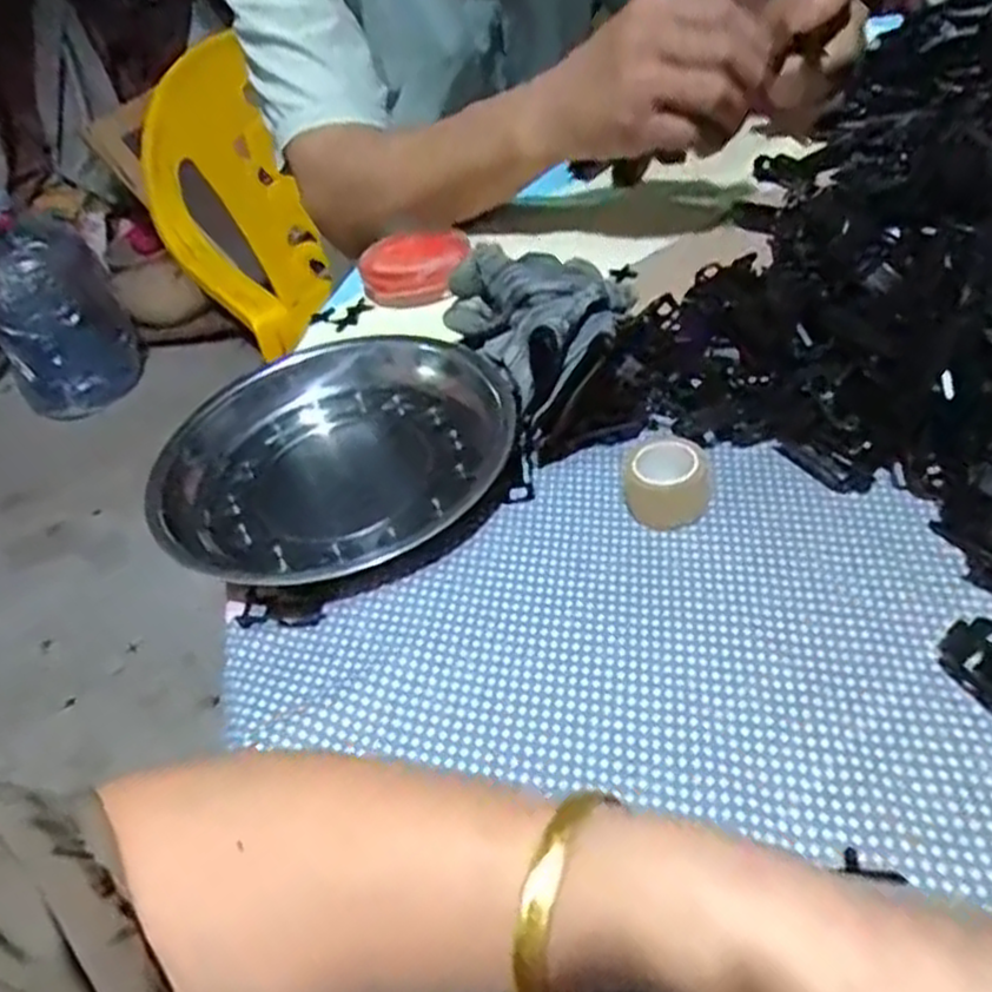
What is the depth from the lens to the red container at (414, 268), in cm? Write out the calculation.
Edges: (358, 263), (469, 252)
Real span across the line of sight ≈ 7.7 cm
Apparent span = √((469 − 358)² + (263 − 252)²) = 112 px
Focal length ≈ 870 px
Depth = focal length × real span / apparent span = 870 × 7.7 / 112 = 59.8 cm
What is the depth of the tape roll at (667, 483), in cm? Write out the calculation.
Edges: (667, 437), (667, 531)
Real span across the line of sight ≈ 4.3 cm
Apparent span = 531 − 437 = 94 px
Depth = focal length × real span / apparent span = 870 × 4.3 / 94 = 39.8 cm
